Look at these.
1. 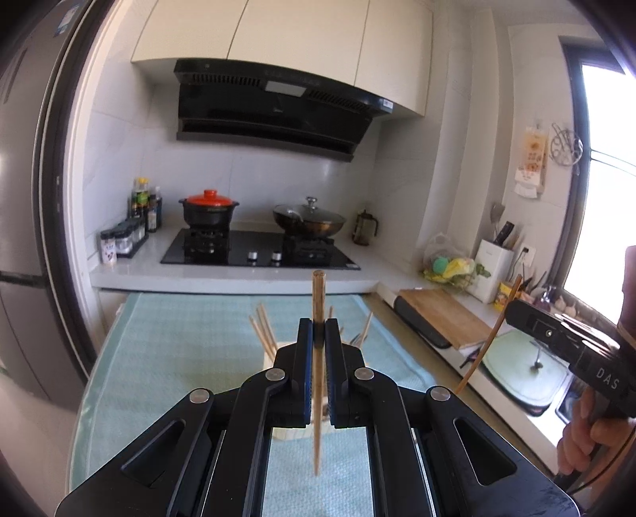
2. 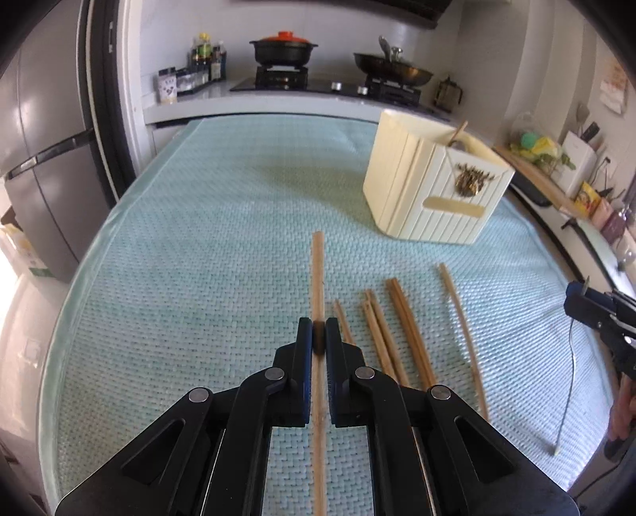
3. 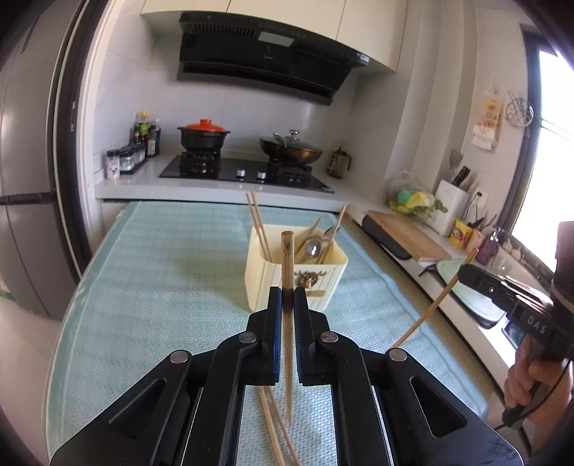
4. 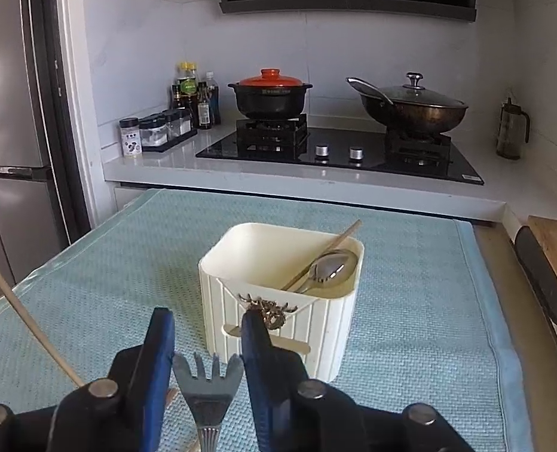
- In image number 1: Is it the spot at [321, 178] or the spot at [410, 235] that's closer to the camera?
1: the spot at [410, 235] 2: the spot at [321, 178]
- 1: the spot at [410, 235]
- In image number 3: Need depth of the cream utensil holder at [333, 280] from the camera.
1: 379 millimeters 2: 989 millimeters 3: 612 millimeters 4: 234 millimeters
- 1: 379 millimeters
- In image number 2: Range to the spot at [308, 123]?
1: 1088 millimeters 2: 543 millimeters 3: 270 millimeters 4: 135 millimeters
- 2: 543 millimeters
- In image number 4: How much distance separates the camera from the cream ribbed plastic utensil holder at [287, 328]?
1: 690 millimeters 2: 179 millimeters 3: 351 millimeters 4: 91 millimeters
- 3: 351 millimeters
